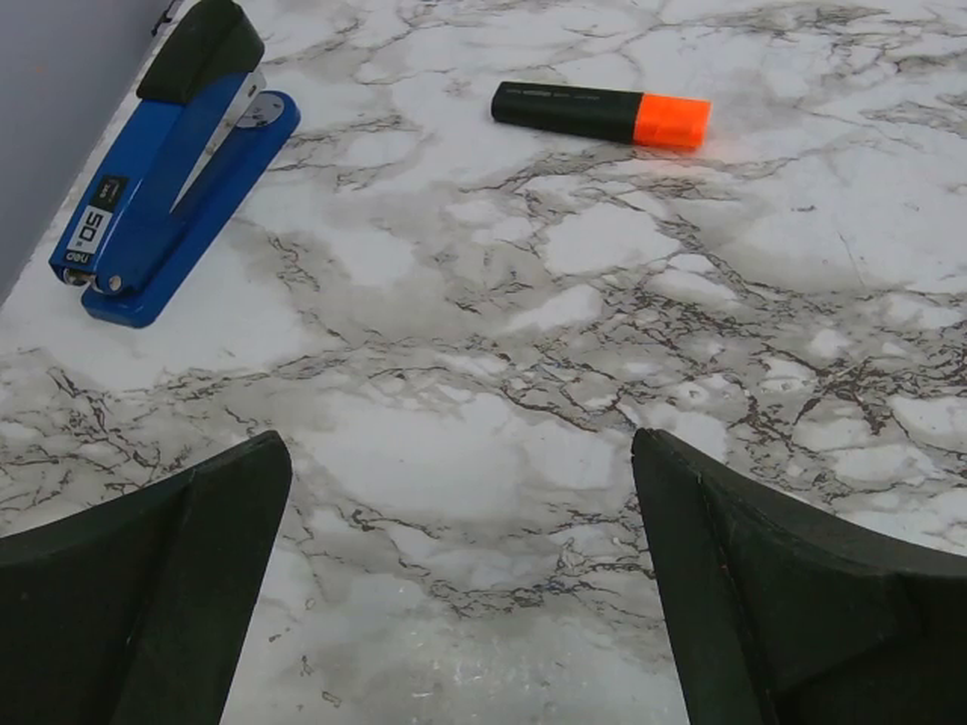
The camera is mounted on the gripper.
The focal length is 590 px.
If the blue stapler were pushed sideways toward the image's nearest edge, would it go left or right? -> left
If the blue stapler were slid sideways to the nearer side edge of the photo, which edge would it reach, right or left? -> left
